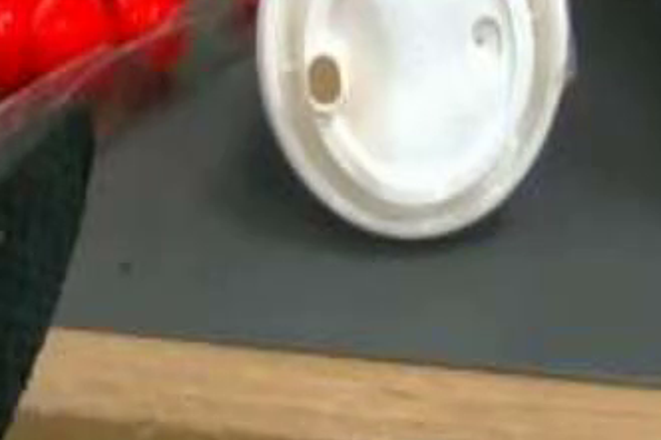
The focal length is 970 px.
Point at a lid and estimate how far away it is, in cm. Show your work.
Position in the image: (413, 30)
Endpoints: (255, 35), (572, 35)
Size in the image = 572 - 255 = 317 px
Actual size ≈ 9.6 cm
Depth = focal length · actual size / size in the image = 970 · 9.6 / 317 = 29.4 cm
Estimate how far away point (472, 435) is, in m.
0.248
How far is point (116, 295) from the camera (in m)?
0.273
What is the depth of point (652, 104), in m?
0.371
